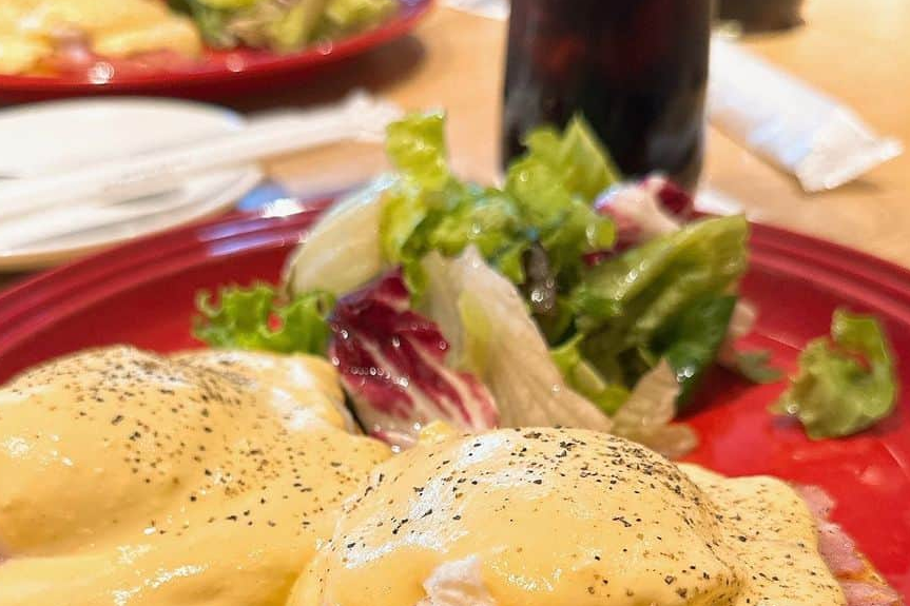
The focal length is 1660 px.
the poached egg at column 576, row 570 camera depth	0.247 metres
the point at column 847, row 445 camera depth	0.317 metres
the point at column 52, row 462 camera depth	0.274 metres
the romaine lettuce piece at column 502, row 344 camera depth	0.320 metres
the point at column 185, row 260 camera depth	0.360 metres
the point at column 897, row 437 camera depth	0.317 metres
